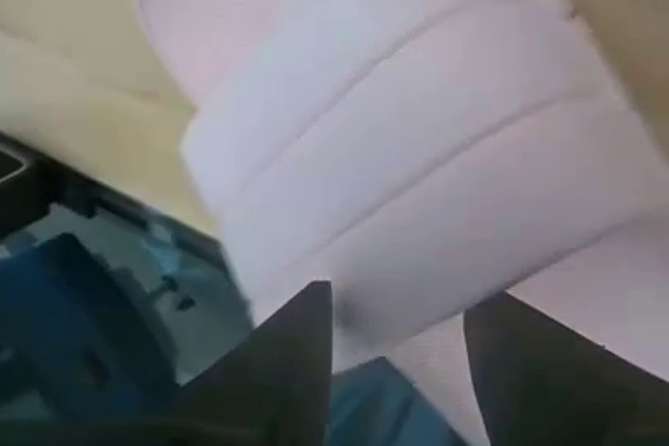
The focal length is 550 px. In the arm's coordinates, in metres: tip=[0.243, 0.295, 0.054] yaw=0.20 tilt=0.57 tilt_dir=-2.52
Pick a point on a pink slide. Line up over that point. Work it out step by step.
Pink slide: at (431, 168)
Going straight down, the gripper lands at: (405, 296)
Error right in the image ≈ -0.001 m
Error up in the image ≈ 0.024 m
Image right, in the arm's axes = (cos(yaw), sin(yaw)) = (cos(0.20), sin(0.20)) = (0.980, 0.199)
Image up, in the arm's axes = (-sin(yaw), cos(yaw)) = (-0.199, 0.980)
Move = error right · image right + error up · image up = -0.001 · (0.980, 0.199) + 0.024 · (-0.199, 0.980) = (-0.006, 0.023) m
Target = tip + move = (0.243, 0.295) + (-0.006, 0.023) = (0.237, 0.318) m
Length of the move = √((-0.006)² + 0.023²) = 0.024 m
Lined up before moving (within 0.02 m)? 0.024 ≥ 0.02, so no
